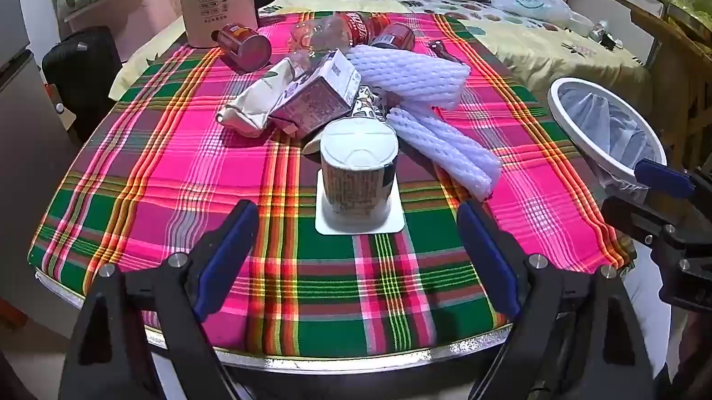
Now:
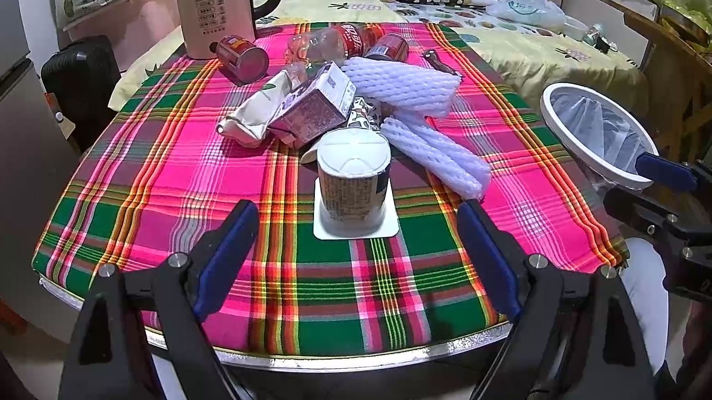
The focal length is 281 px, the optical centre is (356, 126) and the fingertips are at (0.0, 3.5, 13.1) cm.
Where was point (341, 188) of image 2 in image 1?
[346, 181]
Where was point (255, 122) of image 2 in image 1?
[255, 111]
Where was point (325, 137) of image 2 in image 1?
[329, 127]
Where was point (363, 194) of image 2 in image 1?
[368, 187]
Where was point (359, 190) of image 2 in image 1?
[364, 183]
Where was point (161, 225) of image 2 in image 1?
[158, 218]
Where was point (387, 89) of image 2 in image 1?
[393, 78]
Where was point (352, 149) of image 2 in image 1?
[358, 140]
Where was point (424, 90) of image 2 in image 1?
[432, 79]
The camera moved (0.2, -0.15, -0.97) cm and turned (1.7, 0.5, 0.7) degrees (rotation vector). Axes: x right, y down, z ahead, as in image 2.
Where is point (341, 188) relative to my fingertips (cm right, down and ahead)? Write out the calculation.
Match in image 1: (346, 181)
Lens distortion: small
With the camera's turn undone = (346, 181) rotated by (-1.7, -0.5, -0.7) degrees = (344, 190)
Parallax in x = 344 - 341 = 3 px, too small to triangulate
Depth by eye ~ 16.3 cm
Right of the camera = (x - centre x) * depth / focal length = (341 - 356) * 16.3 / 281 = -0.9 cm
Down from the camera = (y - centre y) * depth / focal length = (188 - 126) * 16.3 / 281 = 3.6 cm
From the fingertips = (right, down, depth) - fingertips = (-0.9, 3.6, 16.3) - (0.0, 3.5, 13.1) = (-0.9, 0.1, 3.2) cm
Between the fingers? no
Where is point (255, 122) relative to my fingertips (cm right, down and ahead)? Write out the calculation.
Match in image 1: (255, 111)
Lens distortion: small
With the camera's turn undone = (255, 111) rotated by (-1.7, -0.5, -0.7) degrees = (252, 121)
Parallax in x = 252 - 255 = -3 px, too small to triangulate
Depth by eye ~ 24.3 cm
Right of the camera ~ -9.2 cm
Down from the camera ~ -0.3 cm
From the fingertips = (right, down, depth) - fingertips = (-9.2, -0.3, 24.3) - (0.0, 3.5, 13.1) = (-9.2, -3.8, 11.2) cm
Between the fingers? no
